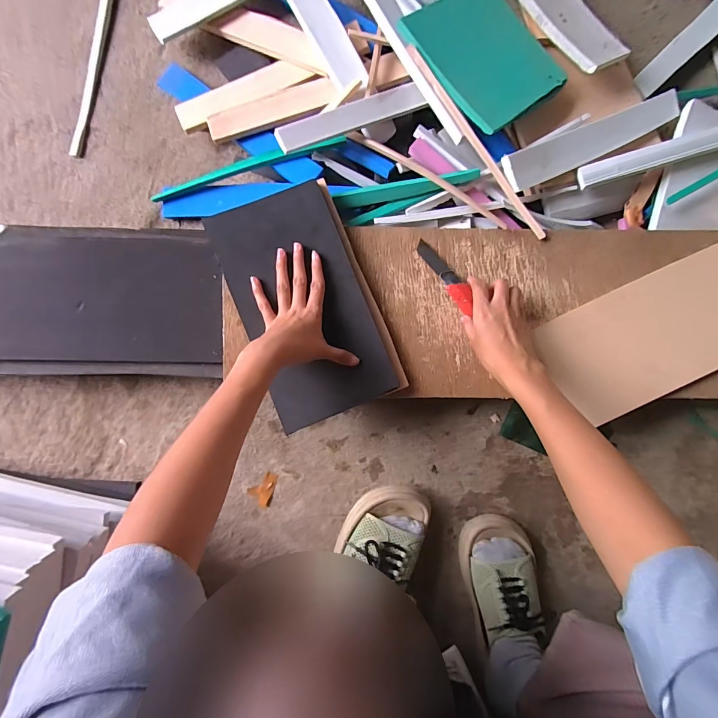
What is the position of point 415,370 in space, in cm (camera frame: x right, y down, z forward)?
(7.6, 1.6, 49.1)

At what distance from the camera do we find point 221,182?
22.03 inches

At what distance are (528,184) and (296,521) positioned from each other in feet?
1.862

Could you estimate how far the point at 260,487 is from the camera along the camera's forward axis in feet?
1.820

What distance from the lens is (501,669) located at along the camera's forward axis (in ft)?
1.510

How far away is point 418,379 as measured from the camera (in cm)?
49.1

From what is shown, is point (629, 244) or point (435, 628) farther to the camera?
point (435, 628)

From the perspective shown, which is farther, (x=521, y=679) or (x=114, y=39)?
(x=114, y=39)

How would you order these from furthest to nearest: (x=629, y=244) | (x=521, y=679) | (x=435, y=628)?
(x=435, y=628) > (x=629, y=244) > (x=521, y=679)

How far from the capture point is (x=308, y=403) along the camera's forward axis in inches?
17.93

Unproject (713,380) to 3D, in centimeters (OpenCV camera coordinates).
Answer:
(47.2, 2.9, 47.2)

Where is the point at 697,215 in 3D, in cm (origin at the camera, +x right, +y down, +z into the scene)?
(47.3, -19.8, 49.7)

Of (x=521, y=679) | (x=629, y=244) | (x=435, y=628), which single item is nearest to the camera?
(x=521, y=679)

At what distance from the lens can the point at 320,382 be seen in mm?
455

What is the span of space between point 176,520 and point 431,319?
355 millimetres

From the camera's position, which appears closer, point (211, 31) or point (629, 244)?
point (629, 244)

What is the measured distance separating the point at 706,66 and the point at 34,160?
1027mm

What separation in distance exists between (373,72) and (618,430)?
606 mm

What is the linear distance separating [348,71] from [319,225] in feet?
0.734

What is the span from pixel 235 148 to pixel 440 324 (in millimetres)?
404

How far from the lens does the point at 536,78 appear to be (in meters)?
0.480

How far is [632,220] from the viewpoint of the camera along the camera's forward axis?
0.515m

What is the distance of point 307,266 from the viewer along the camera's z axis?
46.3 cm
